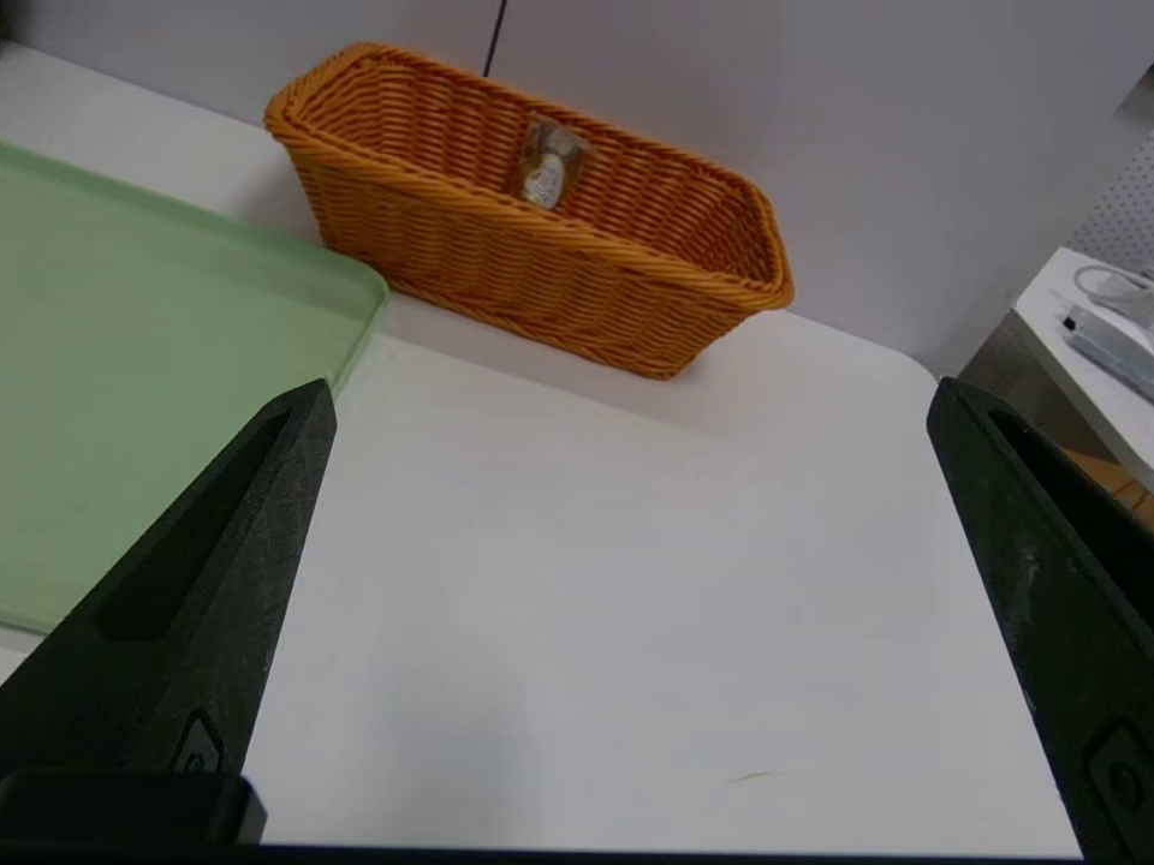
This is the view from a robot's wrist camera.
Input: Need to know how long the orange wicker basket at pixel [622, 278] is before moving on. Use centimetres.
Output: About 27.2 cm.
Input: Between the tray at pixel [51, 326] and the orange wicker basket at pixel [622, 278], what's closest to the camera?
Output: The tray.
